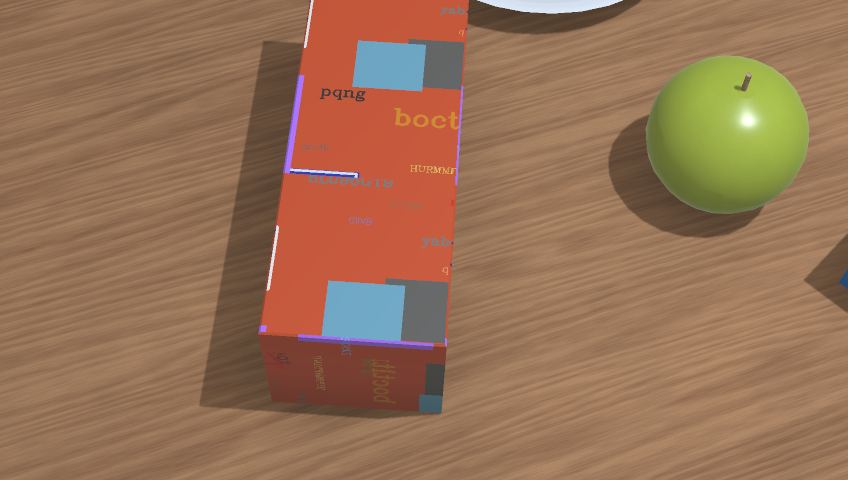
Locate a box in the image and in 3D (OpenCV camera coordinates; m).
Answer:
[368, 208], at (-0.023, -0.013, 0.515)

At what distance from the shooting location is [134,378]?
0.544 meters

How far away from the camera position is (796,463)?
0.529m

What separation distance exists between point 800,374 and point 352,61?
24.4cm

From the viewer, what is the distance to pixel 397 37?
0.564 m

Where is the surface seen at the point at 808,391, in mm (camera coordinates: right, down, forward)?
(170, 67, 547)

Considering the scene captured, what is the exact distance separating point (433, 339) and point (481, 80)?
195 millimetres

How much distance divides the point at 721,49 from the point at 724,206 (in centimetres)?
12.2

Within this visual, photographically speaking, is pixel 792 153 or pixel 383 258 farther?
pixel 792 153

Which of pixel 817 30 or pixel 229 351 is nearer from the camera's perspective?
pixel 229 351

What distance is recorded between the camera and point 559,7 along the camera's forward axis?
0.637 metres

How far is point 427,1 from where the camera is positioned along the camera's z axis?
1.889 ft

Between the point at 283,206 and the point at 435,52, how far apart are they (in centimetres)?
10.5

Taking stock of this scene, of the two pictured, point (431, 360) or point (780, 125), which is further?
point (780, 125)

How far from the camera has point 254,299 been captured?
566 mm

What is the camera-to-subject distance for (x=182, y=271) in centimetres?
57.3

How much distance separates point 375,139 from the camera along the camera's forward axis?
534 mm

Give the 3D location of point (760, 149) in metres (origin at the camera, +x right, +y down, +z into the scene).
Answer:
(0.148, -0.040, 0.543)
